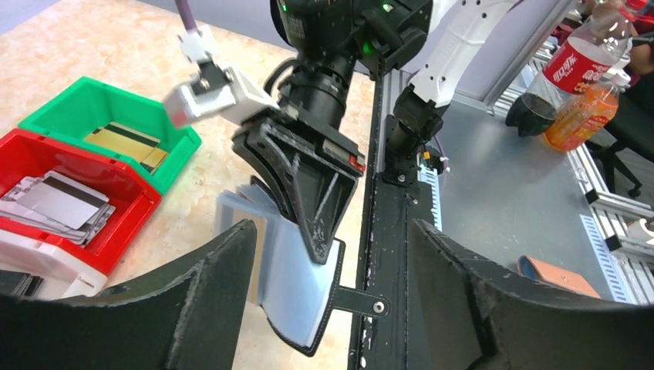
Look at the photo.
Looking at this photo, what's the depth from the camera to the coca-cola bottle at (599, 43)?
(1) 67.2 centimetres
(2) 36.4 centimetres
1
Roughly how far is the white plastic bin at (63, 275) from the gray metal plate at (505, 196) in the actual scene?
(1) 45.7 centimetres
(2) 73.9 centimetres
2
